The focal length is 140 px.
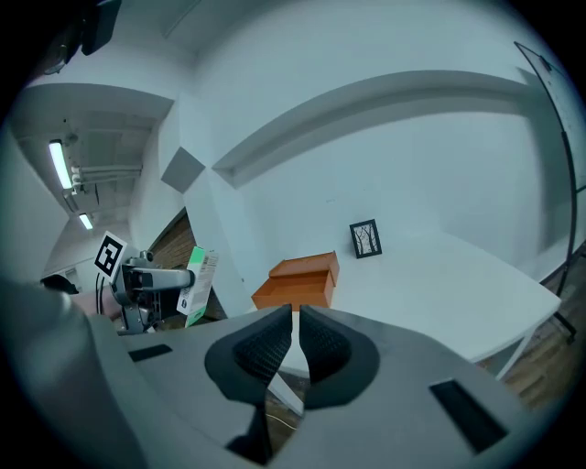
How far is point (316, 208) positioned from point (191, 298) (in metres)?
0.703

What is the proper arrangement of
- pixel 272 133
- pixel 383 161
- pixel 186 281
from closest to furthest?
pixel 186 281
pixel 383 161
pixel 272 133

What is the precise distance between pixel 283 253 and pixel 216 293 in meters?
0.747

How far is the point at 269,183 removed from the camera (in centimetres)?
85.6

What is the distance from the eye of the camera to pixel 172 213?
1256mm

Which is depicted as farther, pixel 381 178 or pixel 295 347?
pixel 381 178

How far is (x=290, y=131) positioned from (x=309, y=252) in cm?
75.0

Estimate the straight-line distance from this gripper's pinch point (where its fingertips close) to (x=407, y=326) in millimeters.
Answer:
283

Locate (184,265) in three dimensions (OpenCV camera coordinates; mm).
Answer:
(-1582, 451, 1660)

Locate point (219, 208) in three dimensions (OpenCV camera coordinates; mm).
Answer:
(-485, -165, 822)

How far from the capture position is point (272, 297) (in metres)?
0.396

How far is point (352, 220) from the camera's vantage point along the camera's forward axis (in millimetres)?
697

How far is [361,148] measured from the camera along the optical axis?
23.89 inches

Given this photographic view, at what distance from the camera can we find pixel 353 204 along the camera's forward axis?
679 mm

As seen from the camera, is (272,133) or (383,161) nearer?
(383,161)

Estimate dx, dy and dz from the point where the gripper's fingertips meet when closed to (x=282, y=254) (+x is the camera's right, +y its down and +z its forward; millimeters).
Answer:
(-73, 84, 813)

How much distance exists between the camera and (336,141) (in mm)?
648

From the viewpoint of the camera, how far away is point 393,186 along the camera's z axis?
581 millimetres

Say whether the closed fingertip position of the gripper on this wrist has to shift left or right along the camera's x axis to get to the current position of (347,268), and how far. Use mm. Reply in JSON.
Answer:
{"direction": "right", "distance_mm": 231}

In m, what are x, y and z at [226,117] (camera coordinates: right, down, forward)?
(-0.439, -0.753, 0.685)

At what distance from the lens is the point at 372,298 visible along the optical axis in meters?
0.328

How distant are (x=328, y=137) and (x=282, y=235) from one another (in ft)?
2.116

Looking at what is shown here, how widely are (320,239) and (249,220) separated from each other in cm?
52.8

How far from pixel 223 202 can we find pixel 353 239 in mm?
820

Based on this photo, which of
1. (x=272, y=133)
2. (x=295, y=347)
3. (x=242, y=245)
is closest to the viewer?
(x=295, y=347)

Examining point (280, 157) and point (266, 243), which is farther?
point (266, 243)

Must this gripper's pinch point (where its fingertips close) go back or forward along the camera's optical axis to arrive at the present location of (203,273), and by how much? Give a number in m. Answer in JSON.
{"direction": "forward", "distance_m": 0.079}
